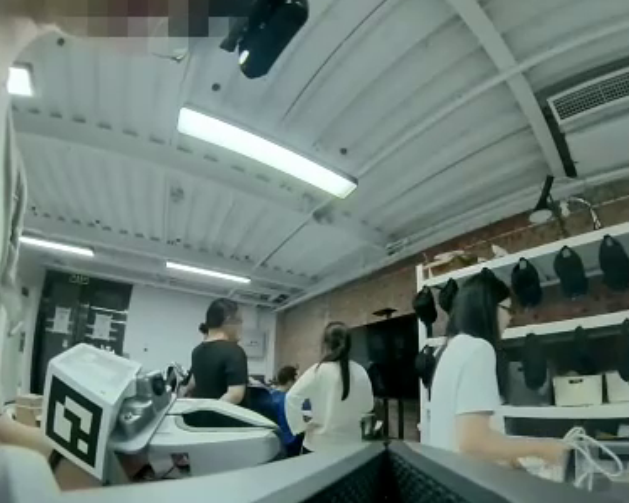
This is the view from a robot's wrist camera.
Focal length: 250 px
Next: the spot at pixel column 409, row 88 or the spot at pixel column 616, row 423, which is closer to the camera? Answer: The spot at pixel column 616, row 423
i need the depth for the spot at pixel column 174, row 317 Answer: 5.05 m
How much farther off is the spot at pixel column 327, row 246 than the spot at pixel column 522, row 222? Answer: 2.03 m
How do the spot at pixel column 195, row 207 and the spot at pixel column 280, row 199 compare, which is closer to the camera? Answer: The spot at pixel column 280, row 199
